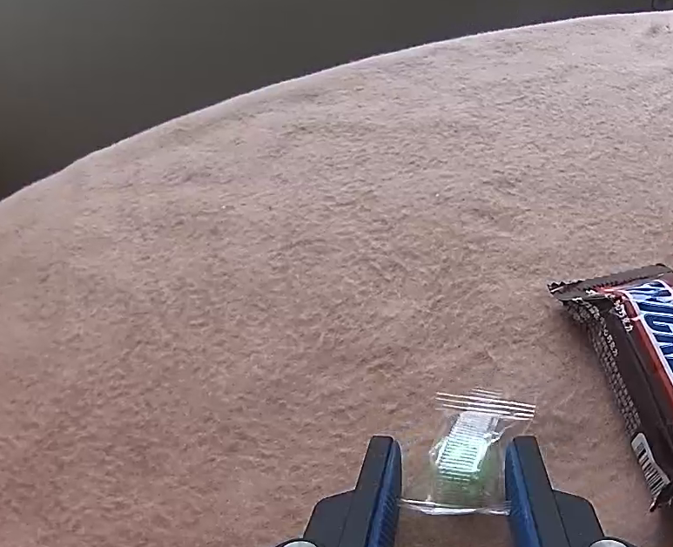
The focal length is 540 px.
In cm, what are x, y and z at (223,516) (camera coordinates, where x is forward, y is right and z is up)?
(12.4, -3.1, -6.0)

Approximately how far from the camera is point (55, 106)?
1.972 feet

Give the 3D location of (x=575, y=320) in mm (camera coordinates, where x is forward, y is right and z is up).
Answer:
(143, 69, -13)

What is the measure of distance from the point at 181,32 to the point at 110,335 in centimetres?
54.7

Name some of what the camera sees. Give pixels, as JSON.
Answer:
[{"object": "clear crinkled wrapper", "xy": [461, 460]}]

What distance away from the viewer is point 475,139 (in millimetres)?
203

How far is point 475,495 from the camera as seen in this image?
0.360 feet

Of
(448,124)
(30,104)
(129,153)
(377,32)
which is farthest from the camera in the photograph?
(377,32)

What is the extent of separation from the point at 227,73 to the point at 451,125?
1.733 ft

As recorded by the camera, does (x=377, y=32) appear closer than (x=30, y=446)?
No

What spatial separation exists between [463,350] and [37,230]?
0.19 meters

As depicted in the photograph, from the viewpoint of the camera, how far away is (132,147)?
0.799 feet

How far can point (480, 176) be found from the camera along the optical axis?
0.19 metres

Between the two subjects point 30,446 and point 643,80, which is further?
point 643,80

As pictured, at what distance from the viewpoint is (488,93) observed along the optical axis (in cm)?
22.4

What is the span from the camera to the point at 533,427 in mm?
125

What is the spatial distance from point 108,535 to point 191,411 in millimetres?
44

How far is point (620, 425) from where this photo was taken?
0.12 meters
